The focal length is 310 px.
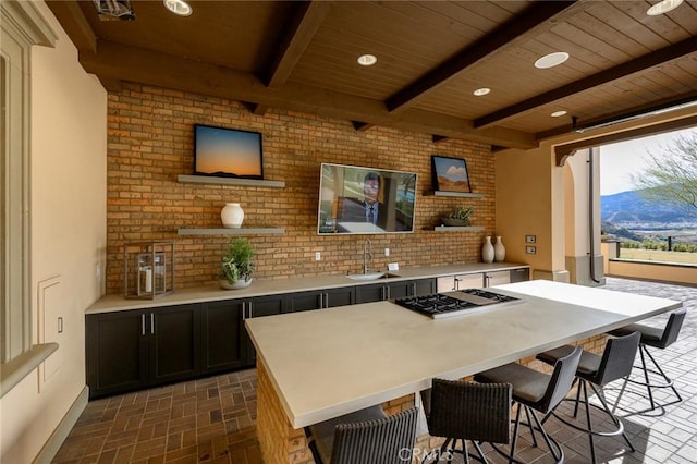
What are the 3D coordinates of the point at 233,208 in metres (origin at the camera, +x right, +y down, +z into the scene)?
(-1.26, -0.26, 3.45)

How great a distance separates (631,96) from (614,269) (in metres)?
7.68

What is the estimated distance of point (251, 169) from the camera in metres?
3.68

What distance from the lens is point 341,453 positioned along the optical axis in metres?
1.06

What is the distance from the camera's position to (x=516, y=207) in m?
5.45

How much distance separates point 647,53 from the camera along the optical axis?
274 cm

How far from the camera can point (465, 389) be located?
4.39 feet

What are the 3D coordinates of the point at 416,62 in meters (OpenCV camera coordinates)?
(0.63, -1.56, 2.89)

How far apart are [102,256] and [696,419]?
5.23m

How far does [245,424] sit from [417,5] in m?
3.27

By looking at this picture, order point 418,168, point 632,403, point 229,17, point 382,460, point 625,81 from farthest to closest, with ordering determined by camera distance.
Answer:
1. point 418,168
2. point 625,81
3. point 632,403
4. point 229,17
5. point 382,460

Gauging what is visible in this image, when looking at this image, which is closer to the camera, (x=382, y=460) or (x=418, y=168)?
(x=382, y=460)

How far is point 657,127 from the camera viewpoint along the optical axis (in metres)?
3.98

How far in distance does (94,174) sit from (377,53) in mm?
2729

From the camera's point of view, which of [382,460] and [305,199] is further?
[305,199]

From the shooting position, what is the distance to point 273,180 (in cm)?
389

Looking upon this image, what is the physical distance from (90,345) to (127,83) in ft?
8.25

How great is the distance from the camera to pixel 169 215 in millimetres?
3369

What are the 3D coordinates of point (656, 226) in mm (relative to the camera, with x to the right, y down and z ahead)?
(9615, -187, 9805)

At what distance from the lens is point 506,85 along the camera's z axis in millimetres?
3412

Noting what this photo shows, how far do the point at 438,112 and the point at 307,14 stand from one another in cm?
267

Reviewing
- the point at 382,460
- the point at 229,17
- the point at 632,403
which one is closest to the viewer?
the point at 382,460

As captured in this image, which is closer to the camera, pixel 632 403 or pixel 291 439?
pixel 291 439
